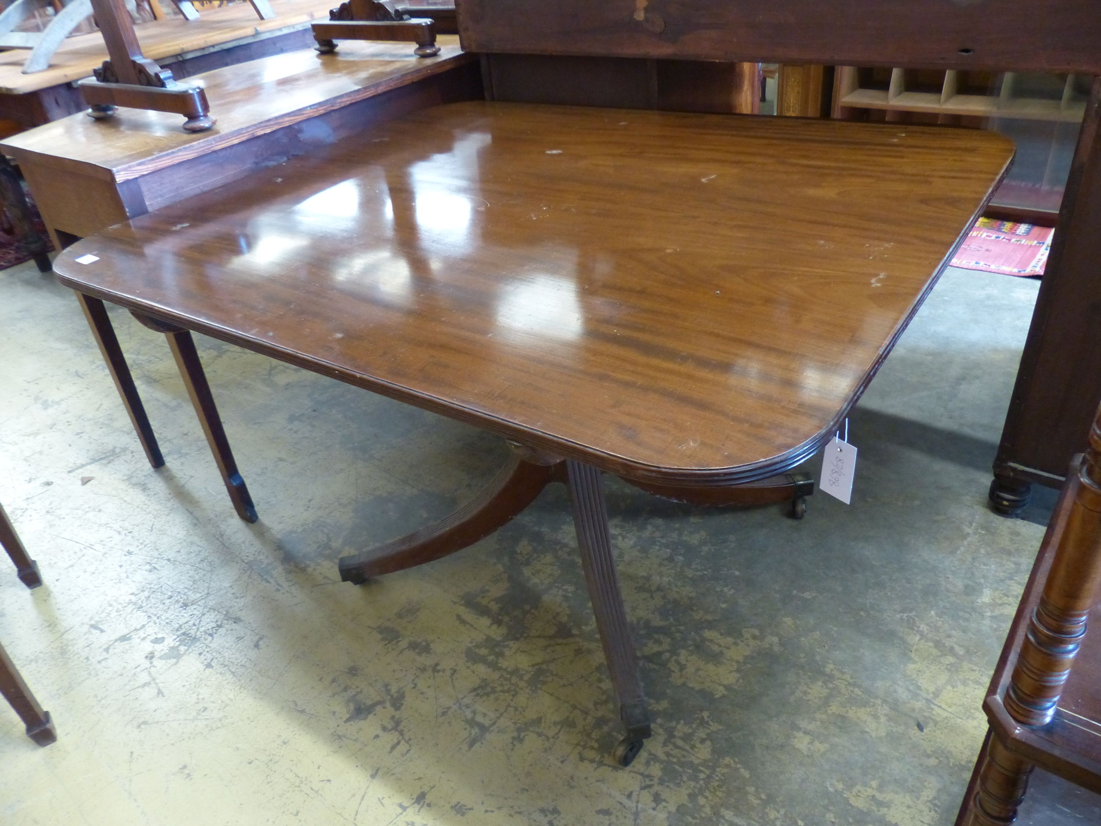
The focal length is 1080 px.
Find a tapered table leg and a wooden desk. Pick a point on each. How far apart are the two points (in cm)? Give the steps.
Tapered table leg: pixel (608, 602), depth ≈ 168.0 cm
Wooden desk: pixel (570, 294), depth ≈ 136.9 cm
Offset in the image plane ≈ 45.1 cm
Depth offset = 168.0 − 136.9 = 31.1 cm
Distance = √(offset in the image plane² + depth offset²) = √(45.1² + 31.1²) = 54.8 cm
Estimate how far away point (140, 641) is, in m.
1.942
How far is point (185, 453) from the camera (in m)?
2.471
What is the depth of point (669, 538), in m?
2.057
